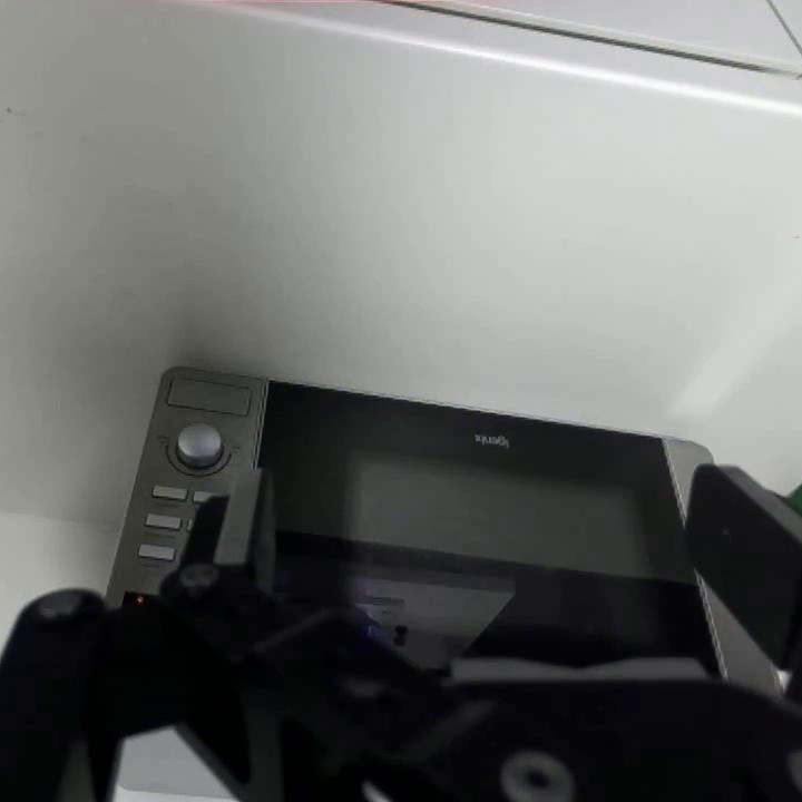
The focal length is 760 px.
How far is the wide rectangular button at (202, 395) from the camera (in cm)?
55.4
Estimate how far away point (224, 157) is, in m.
0.45
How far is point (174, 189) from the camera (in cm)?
46.4
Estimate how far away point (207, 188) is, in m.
0.46
